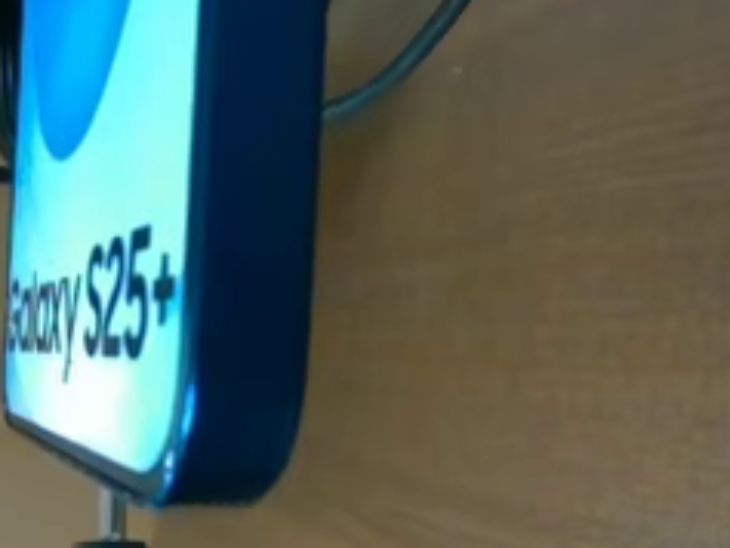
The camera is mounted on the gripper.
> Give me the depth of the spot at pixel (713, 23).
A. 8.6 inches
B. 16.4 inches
B
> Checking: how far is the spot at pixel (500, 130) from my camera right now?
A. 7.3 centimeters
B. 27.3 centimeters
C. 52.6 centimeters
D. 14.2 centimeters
C
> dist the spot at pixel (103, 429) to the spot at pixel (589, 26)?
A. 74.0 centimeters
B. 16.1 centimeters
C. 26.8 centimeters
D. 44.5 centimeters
D
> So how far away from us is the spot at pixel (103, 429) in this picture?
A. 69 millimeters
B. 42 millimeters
A
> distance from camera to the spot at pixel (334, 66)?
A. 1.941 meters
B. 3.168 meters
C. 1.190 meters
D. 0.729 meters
D
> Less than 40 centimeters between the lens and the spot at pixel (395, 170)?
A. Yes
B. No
B
